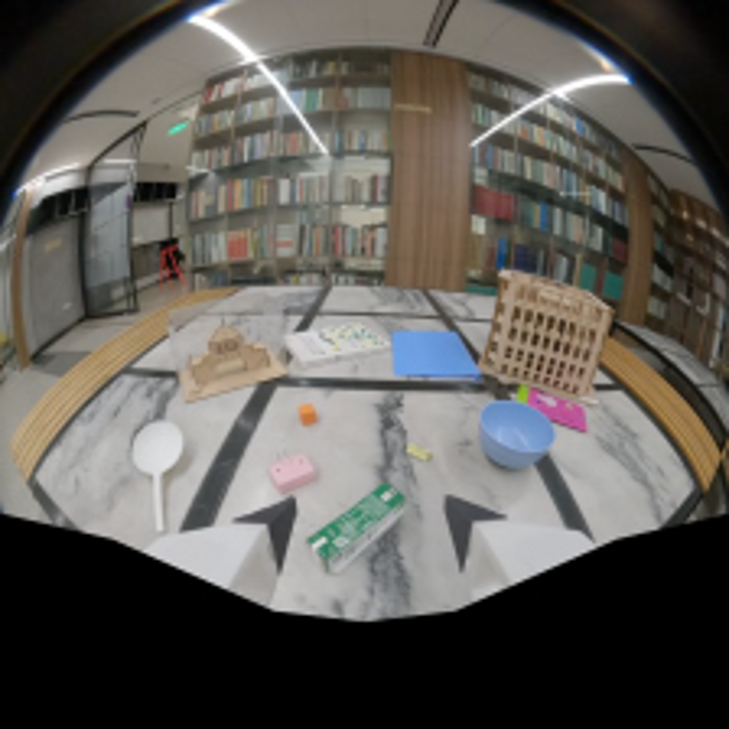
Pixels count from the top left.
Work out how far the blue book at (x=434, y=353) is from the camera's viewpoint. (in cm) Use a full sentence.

The blue book at (x=434, y=353) lies at roughly 84.2 cm from the camera.

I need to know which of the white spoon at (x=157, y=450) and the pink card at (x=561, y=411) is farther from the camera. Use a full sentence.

Between the white spoon at (x=157, y=450) and the pink card at (x=561, y=411), the one lying at greater depth is the pink card.

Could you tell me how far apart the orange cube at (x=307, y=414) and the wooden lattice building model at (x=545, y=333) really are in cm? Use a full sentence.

The orange cube at (x=307, y=414) and the wooden lattice building model at (x=545, y=333) are 61.9 cm apart.

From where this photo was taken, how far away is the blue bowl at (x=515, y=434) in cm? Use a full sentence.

From the lens, the blue bowl at (x=515, y=434) is about 49.3 cm away.

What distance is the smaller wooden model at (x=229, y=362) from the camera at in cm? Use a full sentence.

Along the camera's viewing axis, the smaller wooden model at (x=229, y=362) is 71.2 cm out.

